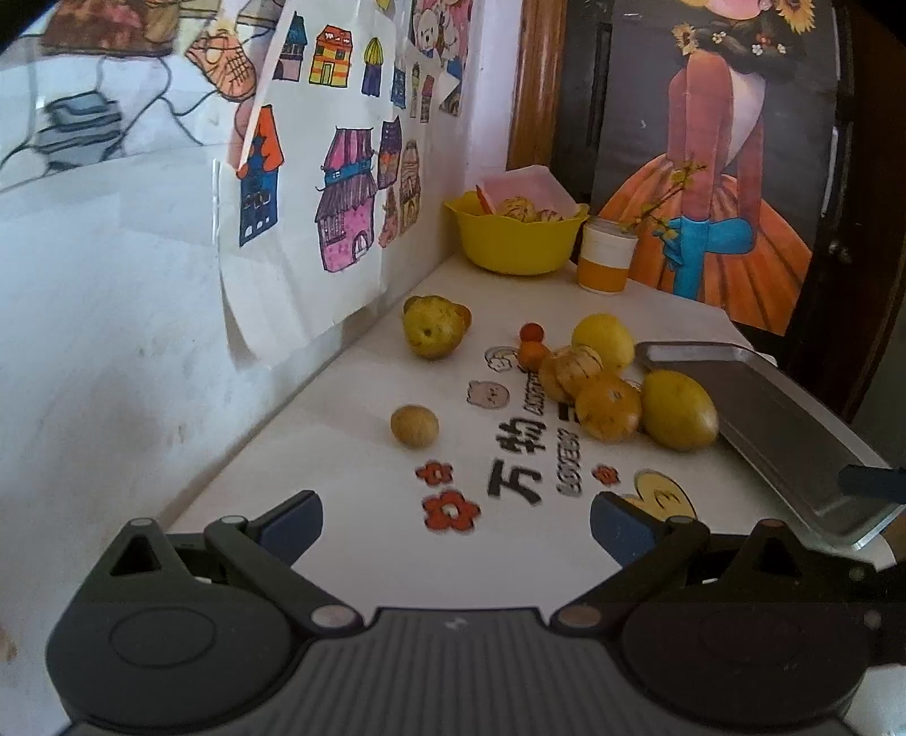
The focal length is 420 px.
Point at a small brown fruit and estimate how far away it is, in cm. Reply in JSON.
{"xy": [415, 426], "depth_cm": 25.1}
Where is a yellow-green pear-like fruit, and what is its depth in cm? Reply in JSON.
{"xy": [432, 327], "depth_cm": 33.2}
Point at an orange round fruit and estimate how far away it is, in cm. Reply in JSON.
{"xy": [609, 406], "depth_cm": 27.0}
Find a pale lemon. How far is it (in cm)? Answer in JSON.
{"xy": [603, 340], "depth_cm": 34.1}
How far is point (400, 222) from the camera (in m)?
0.395
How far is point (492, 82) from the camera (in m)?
0.580
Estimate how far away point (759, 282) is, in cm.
81.1
